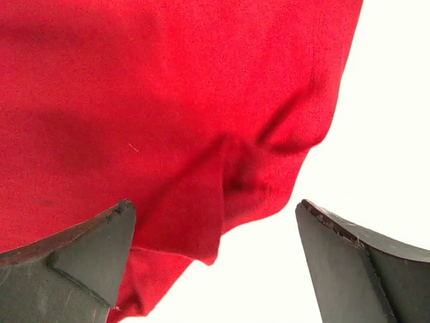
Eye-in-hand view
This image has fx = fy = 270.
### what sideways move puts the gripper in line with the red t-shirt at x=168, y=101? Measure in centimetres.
left by 3.0

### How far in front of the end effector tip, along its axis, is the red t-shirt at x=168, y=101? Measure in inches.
2.5

